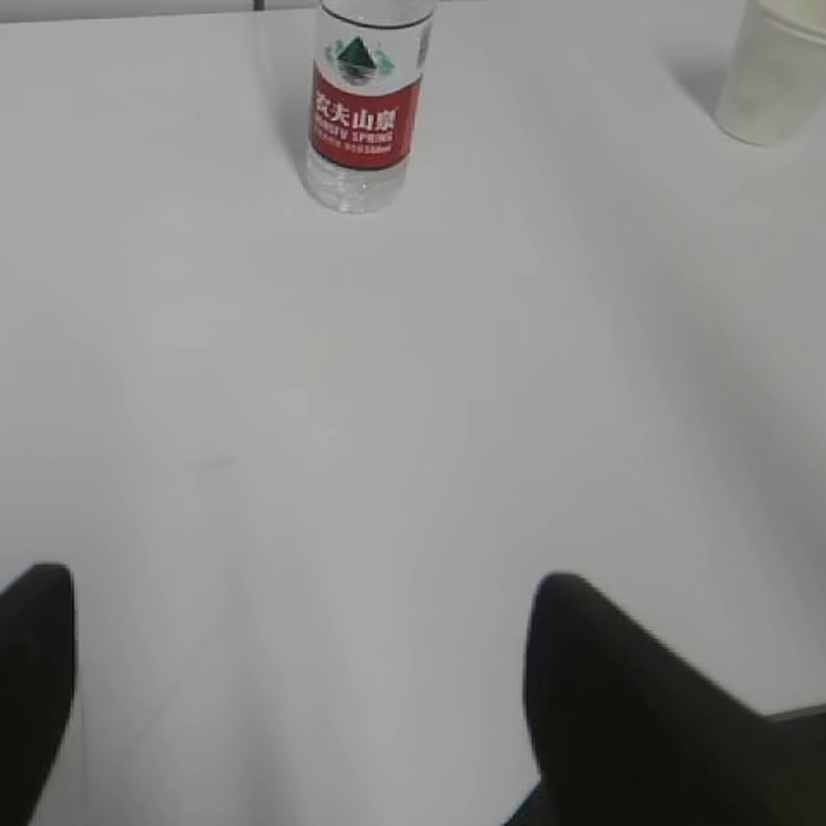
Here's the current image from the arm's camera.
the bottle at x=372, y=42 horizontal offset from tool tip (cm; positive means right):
3.5
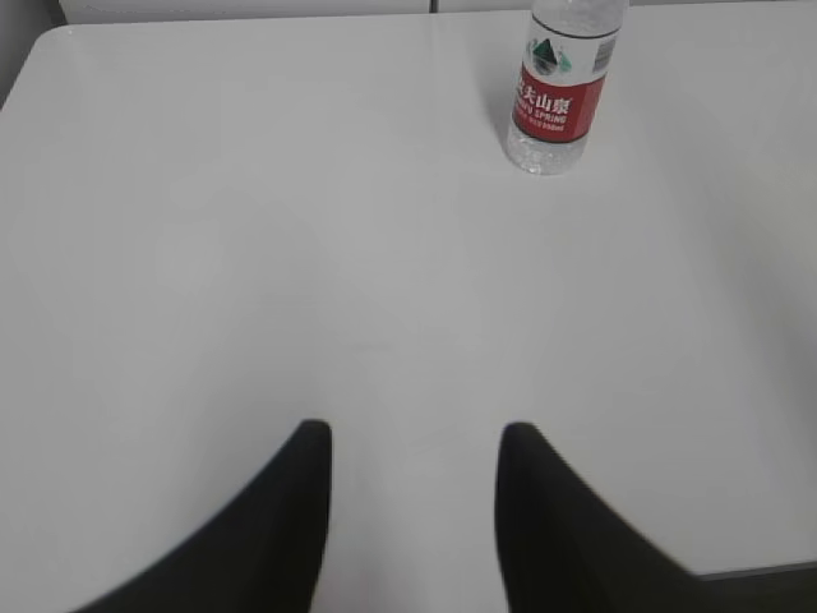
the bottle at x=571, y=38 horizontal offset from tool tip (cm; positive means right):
10.1
